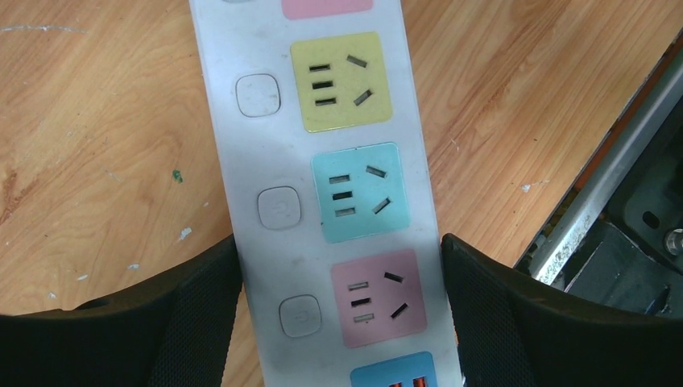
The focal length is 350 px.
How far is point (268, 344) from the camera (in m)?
0.129
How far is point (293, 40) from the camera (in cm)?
12.5
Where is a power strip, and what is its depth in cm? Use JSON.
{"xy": [307, 58], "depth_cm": 12.5}
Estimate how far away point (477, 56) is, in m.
0.167
